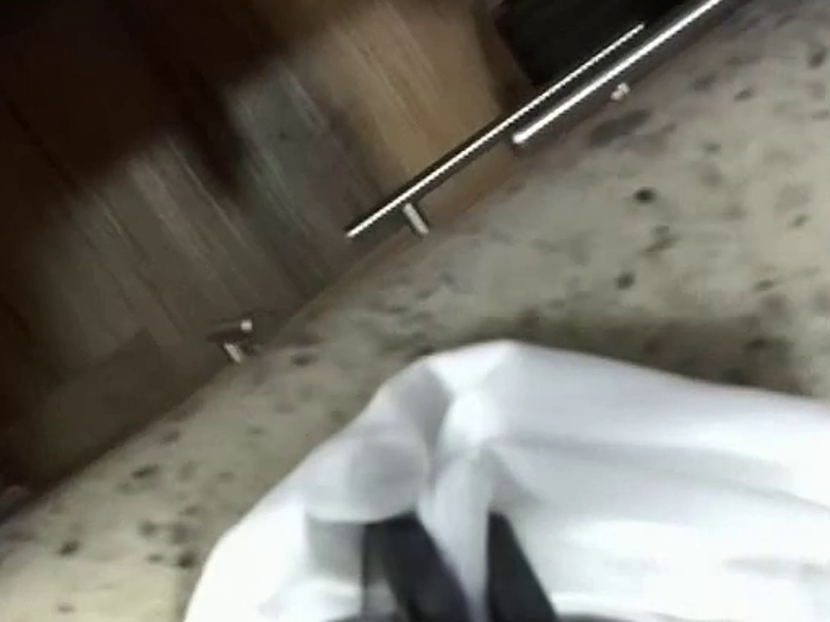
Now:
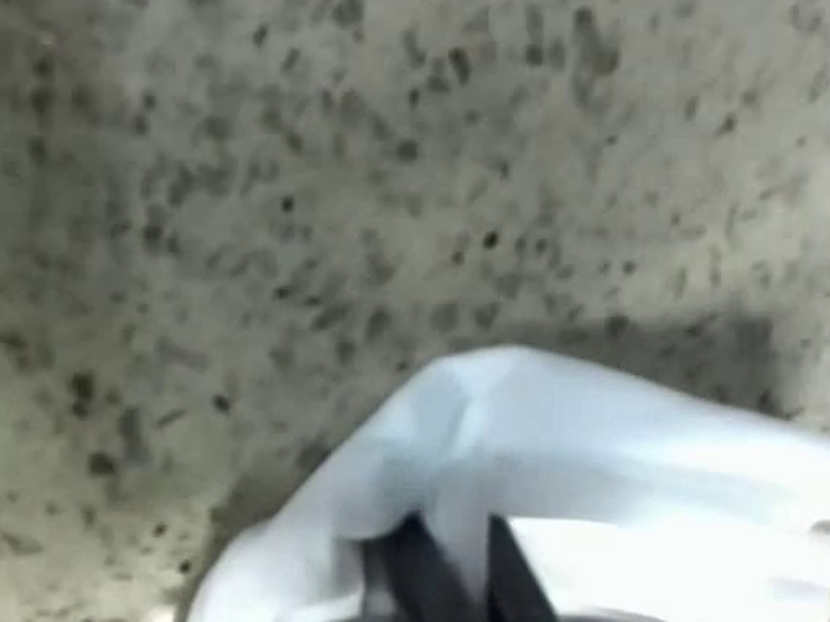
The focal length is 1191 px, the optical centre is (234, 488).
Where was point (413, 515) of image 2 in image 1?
moved
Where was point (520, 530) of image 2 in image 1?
moved
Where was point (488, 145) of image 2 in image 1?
out of view
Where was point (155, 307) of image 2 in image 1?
out of view
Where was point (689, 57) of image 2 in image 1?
out of view
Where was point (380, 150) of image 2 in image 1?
out of view
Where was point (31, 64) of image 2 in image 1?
out of view
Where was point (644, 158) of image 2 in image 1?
out of view
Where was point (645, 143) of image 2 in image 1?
out of view
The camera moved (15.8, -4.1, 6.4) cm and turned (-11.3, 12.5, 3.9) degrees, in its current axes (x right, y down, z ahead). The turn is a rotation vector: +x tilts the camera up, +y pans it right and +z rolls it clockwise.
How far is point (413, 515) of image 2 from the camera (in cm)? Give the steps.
Same point in image 1: it moved, so can't triangulate
Depth ≈ 16.7 cm
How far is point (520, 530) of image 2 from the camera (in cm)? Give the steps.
Same point in image 1: it moved, so can't triangulate
Depth ≈ 16.6 cm
